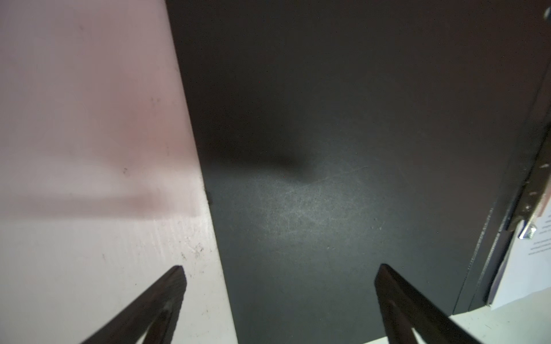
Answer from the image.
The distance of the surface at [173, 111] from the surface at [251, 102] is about 0.038 m.
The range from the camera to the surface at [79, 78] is 0.083 m.
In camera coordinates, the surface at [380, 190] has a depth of 0.136 m.
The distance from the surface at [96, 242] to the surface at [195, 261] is 0.054 m.
